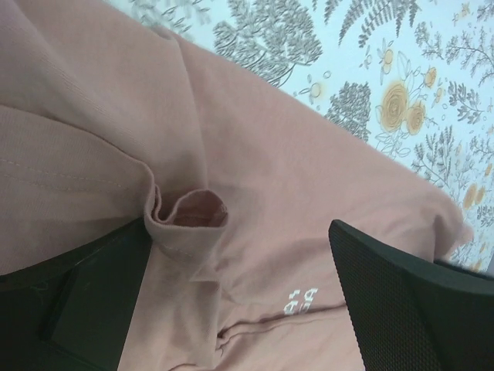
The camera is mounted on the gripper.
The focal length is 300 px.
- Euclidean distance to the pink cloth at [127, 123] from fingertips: 6.9cm
